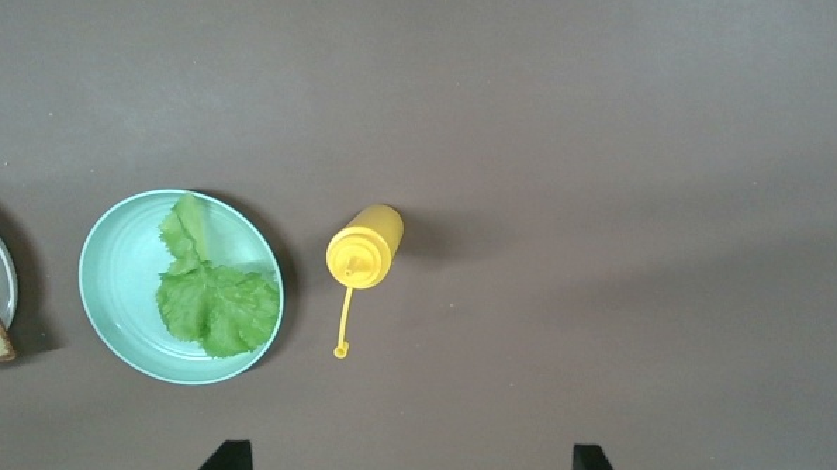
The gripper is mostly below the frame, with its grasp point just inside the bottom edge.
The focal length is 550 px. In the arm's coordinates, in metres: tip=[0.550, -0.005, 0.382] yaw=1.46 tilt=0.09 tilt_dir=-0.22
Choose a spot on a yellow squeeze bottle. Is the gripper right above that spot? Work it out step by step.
Yellow squeeze bottle: pixel (360, 252)
Spot straight below the gripper: (442, 238)
Offset right in the picture ≈ -0.056 m
Offset up in the picture ≈ 0.016 m (measured in the arm's xy plane; from this camera angle, the point appears below the landing spot)
Picture right, in the arm's axes = (cos(yaw), sin(yaw)) = (cos(1.46), sin(1.46)) = (0.111, 0.994)
Picture up, in the arm's axes = (-sin(yaw), cos(yaw)) = (-0.994, 0.111)
Move = offset right × picture right + offset up × picture up = -0.056 × (0.111, 0.994) + 0.016 × (-0.994, 0.111) = (-0.022, -0.054) m
New position = tip + move = (0.550, -0.005) + (-0.022, -0.054) = (0.528, -0.059) m
Distance to move = √((-0.022)² + (-0.054)²) = 0.058 m
Lined up (within 0.02 m)? 0.058 ≥ 0.02, so no
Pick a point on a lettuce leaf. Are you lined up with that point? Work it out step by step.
Lettuce leaf: pixel (217, 306)
Spot straight below the gripper: (442, 238)
Offset right in the picture ≈ -0.225 m
Offset up in the picture ≈ -0.063 m
Picture right, in the arm's axes = (cos(yaw), sin(yaw)) = (cos(1.46), sin(1.46)) = (0.111, 0.994)
Picture up, in the arm's axes = (-sin(yaw), cos(yaw)) = (-0.994, 0.111)
Move = offset right × picture right + offset up × picture up = -0.225 × (0.111, 0.994) + (-0.063) × (-0.994, 0.111) = (0.038, -0.231) m
New position = tip + move = (0.550, -0.005) + (0.038, -0.231) = (0.588, -0.236) m
Distance to move = √(0.038² + (-0.231)²) = 0.234 m
Lined up (within 0.02 m)? 0.234 ≥ 0.02, so no
